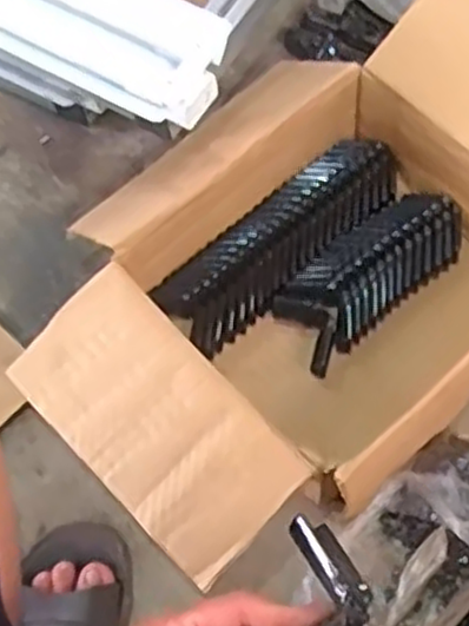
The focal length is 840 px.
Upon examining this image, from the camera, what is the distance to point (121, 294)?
73.5cm

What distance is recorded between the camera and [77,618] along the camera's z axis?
2.422 ft

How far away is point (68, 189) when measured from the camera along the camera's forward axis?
3.116ft

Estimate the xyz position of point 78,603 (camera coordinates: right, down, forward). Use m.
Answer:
(-0.133, 0.251, 0.742)

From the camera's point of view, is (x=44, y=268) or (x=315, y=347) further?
(x=44, y=268)

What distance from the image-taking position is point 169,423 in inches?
27.31

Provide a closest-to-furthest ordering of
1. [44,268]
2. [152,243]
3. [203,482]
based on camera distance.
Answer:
[203,482] → [152,243] → [44,268]

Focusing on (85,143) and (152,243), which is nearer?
(152,243)

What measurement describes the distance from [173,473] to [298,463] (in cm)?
10.2

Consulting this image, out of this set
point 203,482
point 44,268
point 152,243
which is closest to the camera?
point 203,482

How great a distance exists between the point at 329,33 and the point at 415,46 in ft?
0.66

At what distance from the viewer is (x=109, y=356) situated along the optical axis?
725 millimetres

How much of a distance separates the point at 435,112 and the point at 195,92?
0.773 ft

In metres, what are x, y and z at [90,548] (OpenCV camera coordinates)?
(-0.128, 0.212, 0.770)

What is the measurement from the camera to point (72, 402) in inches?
28.66

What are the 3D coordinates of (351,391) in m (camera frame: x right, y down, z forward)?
(0.116, 0.078, 0.815)

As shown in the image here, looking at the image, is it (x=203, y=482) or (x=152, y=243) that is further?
(x=152, y=243)

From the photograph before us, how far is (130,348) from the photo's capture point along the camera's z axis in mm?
723

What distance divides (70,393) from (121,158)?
1.106 feet

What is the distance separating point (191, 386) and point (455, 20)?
43.6 cm

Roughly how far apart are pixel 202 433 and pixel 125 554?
162 millimetres

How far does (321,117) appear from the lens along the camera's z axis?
843 mm

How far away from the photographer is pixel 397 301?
84.5 cm
